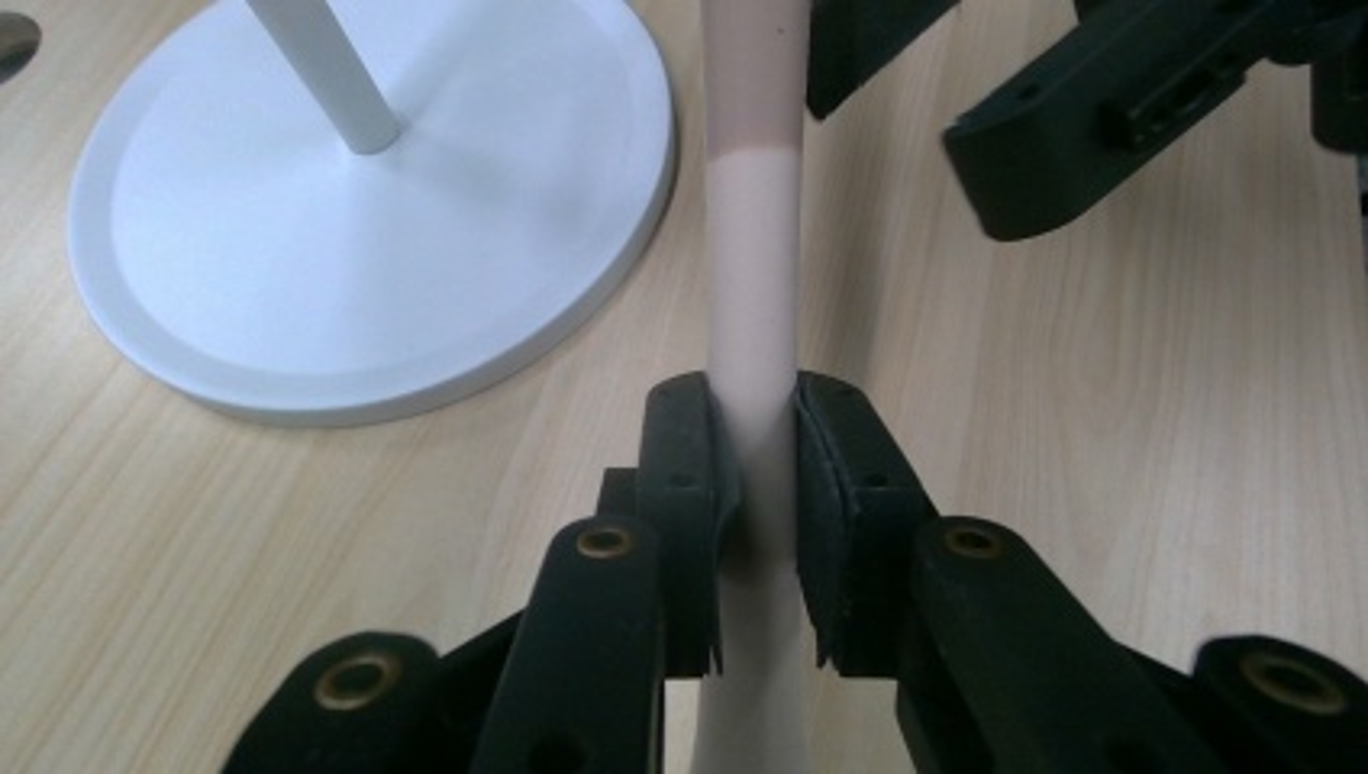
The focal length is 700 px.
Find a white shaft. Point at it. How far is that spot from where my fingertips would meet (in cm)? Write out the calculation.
Where the fingertips would meet: at (744, 433), depth ≈ 11.4 cm
White shaft: at (369, 127), depth ≈ 23.2 cm
Forward = object depth - fingertip depth = 23.2 - 11.4 = 11.8 cm
Right of the fingertips ≈ -11.5 cm
Down from the fingertips ≈ -9.4 cm
Straight-line distance = √(forward² + right² + down²) = √(11.8² + (-11.5)² + (-9.4)²) = 19.0 cm
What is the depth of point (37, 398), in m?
0.22
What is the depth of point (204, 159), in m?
0.24
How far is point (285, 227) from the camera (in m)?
0.23
